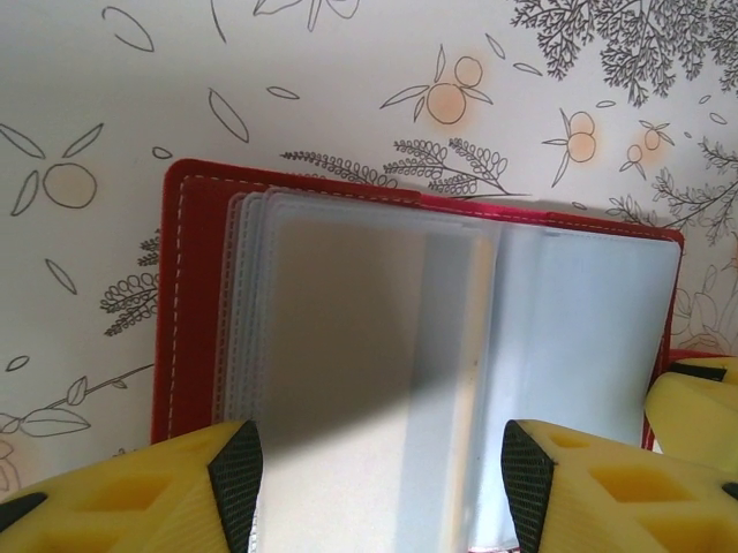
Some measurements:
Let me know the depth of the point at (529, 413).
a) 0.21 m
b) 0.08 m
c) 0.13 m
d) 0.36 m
c)
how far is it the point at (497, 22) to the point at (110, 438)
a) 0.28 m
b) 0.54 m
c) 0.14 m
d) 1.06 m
c)
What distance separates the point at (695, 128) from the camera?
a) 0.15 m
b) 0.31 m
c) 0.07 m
a)
